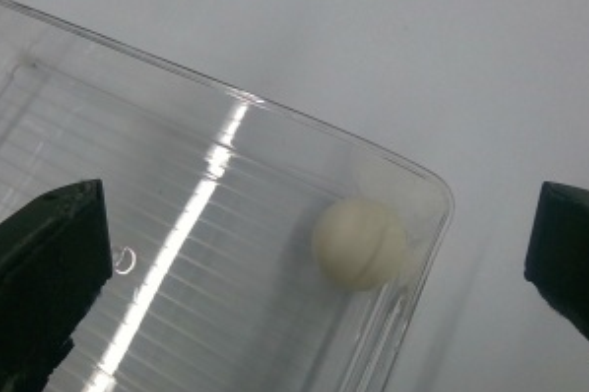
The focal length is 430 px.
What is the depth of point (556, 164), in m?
0.215
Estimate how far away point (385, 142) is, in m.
0.228
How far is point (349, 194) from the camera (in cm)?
22.2
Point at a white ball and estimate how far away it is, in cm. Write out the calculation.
Pixel: (359, 243)
Endpoints: (335, 203), (383, 282)
Span in the image = √((383 − 335)² + (282 − 203)²) = 92 px
Real span ≈ 3.8 cm
Distance = focal length × real span / span in the image = 430 × 3.8 / 92 = 17.8 cm
